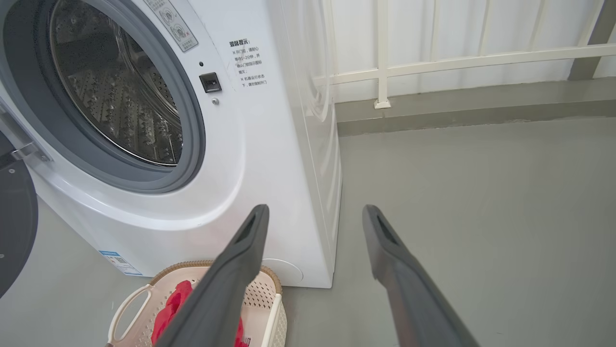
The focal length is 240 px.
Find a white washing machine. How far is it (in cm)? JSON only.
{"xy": [202, 130], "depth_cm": 34.3}
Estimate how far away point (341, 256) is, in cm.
58.4
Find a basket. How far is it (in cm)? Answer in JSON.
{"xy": [270, 329], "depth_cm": 33.8}
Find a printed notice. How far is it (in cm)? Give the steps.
Location: (244, 49)
Endpoints: (235, 66), (262, 59)
Size in pixels = sqrt((262 - 235)^2 + (66 - 59)^2) = 28 px
Real size ≈ 3.2 cm
Depth = focal length * real size / size in pixels = 240 * 3.2 / 28 = 27.4 cm
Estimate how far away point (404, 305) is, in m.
0.061
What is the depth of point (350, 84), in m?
1.132
